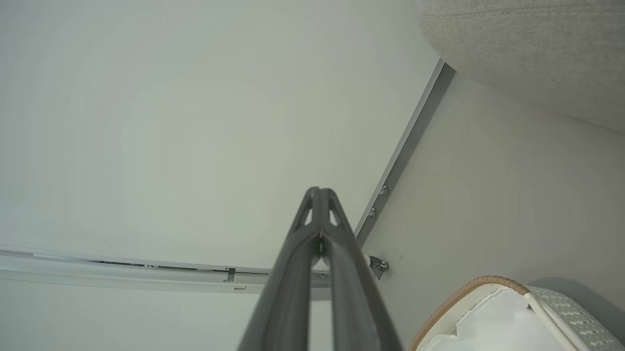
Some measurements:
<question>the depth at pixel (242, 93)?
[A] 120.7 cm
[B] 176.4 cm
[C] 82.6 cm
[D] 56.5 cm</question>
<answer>[D] 56.5 cm</answer>
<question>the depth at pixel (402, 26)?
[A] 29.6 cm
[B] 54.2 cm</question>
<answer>[B] 54.2 cm</answer>
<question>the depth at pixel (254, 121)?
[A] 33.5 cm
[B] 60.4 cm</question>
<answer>[B] 60.4 cm</answer>
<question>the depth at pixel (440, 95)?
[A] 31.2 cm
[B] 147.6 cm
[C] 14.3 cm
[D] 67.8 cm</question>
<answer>[D] 67.8 cm</answer>
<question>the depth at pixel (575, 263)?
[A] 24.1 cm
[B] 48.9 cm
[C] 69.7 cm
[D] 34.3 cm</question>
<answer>[D] 34.3 cm</answer>
